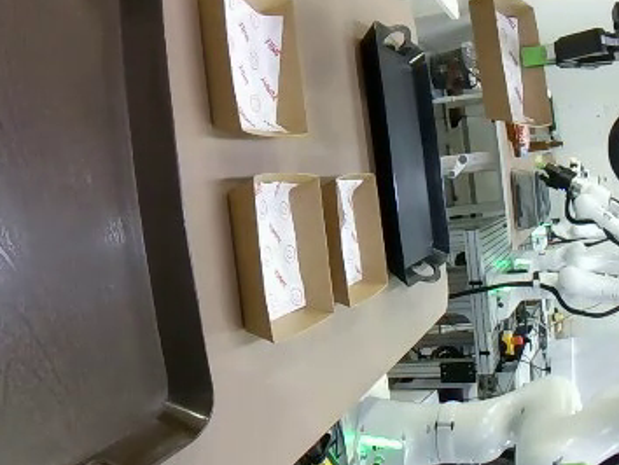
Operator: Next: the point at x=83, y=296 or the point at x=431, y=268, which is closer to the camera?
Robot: The point at x=83, y=296.
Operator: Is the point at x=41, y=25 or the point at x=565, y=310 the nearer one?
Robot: The point at x=41, y=25.
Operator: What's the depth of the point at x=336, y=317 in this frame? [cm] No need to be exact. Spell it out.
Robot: Seventy-one centimetres.
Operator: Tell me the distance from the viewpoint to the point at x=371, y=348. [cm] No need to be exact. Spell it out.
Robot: Eighty centimetres.
